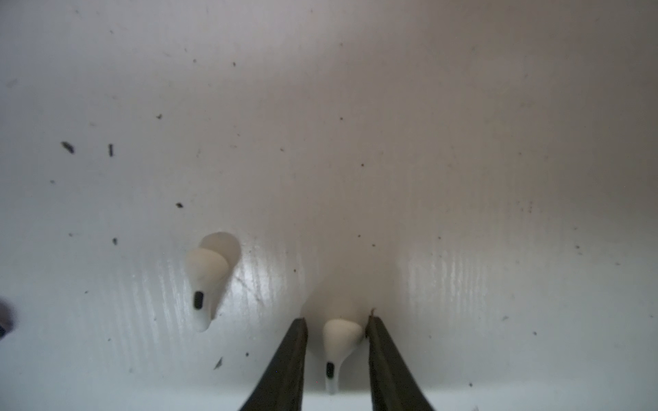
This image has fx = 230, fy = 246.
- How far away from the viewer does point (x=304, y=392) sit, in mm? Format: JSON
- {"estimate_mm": 103}
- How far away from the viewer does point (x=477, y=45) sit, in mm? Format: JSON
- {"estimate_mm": 84}
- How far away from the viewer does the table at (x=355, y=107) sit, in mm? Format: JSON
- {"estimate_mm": 86}
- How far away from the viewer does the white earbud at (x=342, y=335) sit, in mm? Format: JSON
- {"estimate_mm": 94}
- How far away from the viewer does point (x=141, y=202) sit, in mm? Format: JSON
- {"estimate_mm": 88}
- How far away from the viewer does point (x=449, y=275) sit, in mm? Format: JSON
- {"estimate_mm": 96}
